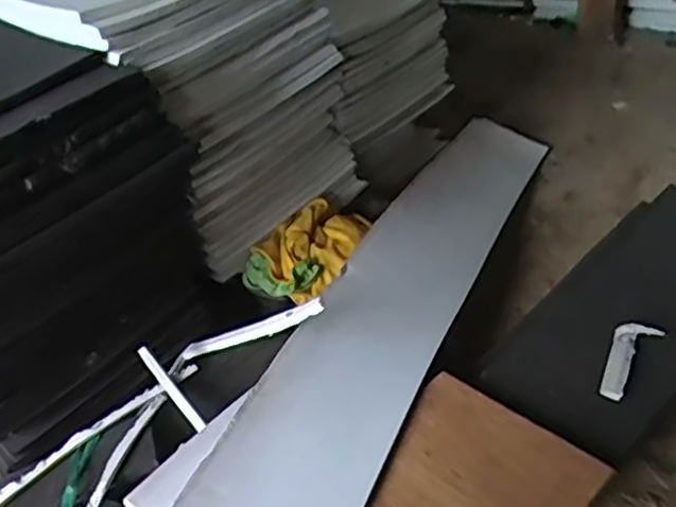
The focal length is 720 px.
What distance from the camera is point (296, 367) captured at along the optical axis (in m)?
0.847

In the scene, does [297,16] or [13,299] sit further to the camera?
[297,16]

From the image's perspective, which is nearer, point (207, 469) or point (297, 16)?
point (207, 469)

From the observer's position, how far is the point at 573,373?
85.9 cm

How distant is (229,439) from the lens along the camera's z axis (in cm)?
77.0

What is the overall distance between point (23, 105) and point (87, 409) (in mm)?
355

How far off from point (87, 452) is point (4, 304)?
0.682 feet

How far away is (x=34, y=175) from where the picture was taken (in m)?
0.682

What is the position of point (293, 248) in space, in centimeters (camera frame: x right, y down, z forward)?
(-6.1, -0.7, 98.0)

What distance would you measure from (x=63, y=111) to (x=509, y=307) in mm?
661

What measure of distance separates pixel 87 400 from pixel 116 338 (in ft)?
0.259

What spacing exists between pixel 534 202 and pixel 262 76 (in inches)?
22.43

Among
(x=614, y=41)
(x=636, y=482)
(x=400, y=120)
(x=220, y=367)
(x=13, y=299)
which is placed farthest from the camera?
(x=614, y=41)

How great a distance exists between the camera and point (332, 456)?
0.784 metres

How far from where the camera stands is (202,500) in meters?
0.724

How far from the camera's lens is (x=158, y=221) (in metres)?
0.856

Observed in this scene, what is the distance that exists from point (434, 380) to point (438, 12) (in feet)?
2.176

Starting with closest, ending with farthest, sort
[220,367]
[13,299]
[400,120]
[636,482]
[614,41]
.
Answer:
[13,299]
[636,482]
[220,367]
[400,120]
[614,41]

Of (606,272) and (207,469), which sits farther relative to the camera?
(606,272)

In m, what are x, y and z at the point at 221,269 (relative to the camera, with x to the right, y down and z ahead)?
(-0.163, 0.023, 1.001)

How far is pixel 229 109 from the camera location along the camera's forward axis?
36.00 inches

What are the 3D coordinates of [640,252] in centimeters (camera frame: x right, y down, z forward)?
(42.9, -0.1, 101.4)

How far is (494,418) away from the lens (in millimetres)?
798
